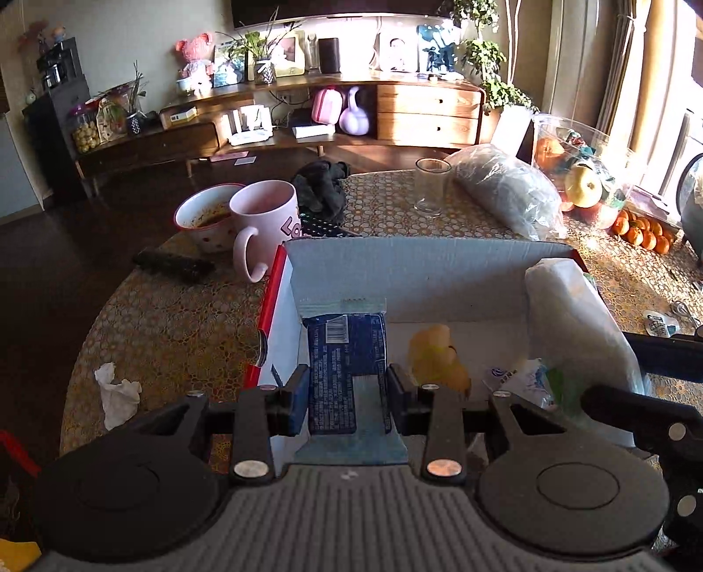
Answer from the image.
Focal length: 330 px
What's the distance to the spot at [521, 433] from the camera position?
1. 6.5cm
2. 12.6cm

1

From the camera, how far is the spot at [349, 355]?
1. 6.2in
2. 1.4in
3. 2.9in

1

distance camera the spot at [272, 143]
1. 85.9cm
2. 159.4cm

2

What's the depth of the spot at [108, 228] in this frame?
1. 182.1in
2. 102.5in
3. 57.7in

3

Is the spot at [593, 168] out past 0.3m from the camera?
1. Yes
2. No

1

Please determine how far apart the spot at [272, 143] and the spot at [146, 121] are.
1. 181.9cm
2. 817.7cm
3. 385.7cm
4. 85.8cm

4

